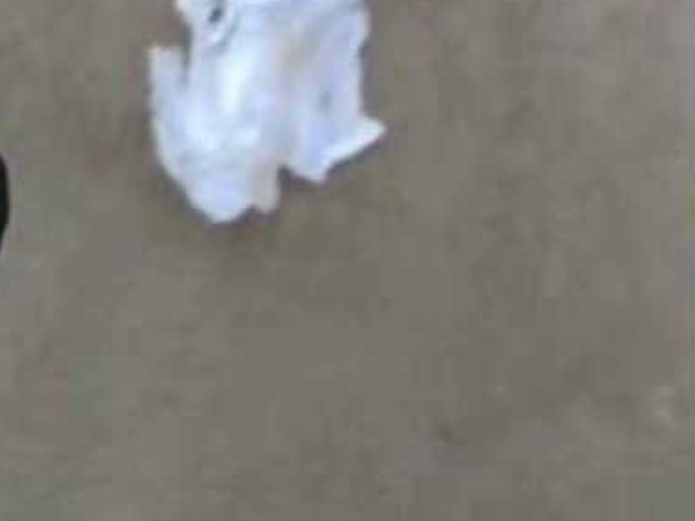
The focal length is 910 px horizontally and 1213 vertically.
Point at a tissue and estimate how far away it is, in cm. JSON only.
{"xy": [268, 56], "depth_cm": 35.5}
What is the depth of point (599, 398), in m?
0.37
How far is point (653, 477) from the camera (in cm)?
36.7
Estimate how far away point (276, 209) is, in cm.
37.4
